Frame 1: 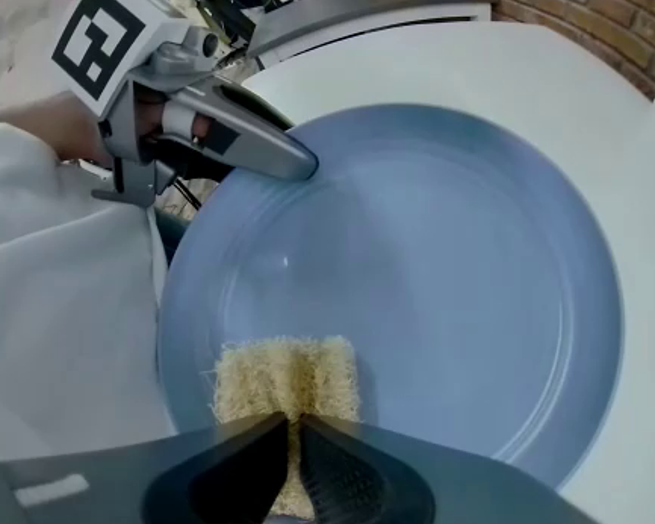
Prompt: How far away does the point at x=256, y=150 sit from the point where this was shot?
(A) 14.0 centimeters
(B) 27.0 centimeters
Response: A

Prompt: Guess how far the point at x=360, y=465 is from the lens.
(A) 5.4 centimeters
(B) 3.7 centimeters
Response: A

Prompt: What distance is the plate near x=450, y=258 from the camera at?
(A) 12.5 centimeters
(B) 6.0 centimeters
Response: A

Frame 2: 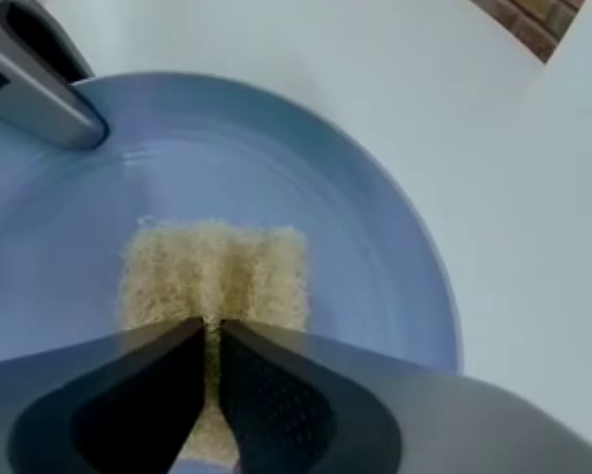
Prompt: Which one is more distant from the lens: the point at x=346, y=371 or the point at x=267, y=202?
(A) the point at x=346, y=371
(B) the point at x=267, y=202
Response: B

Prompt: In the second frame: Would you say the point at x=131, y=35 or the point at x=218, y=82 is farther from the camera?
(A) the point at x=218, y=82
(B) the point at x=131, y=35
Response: B

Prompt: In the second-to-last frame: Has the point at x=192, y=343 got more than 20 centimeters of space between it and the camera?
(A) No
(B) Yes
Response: A

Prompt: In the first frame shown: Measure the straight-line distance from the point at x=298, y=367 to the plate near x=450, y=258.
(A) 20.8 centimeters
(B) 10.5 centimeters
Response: B

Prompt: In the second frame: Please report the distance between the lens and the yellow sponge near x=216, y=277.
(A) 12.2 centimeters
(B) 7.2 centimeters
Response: A

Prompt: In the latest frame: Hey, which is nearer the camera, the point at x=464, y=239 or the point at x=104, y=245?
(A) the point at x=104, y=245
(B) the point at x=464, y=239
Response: A

